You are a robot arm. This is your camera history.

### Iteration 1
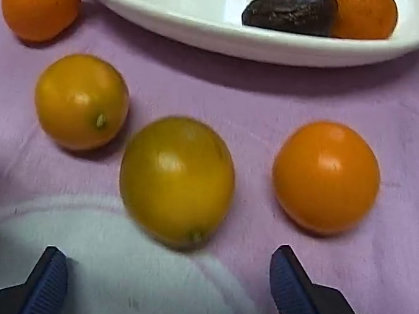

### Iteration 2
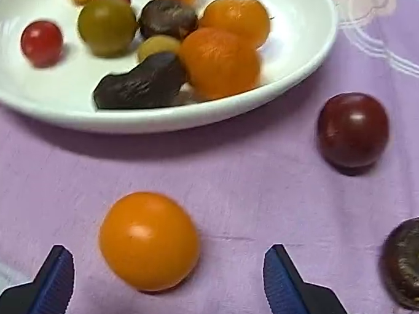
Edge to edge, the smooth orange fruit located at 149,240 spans 3.9 cm.
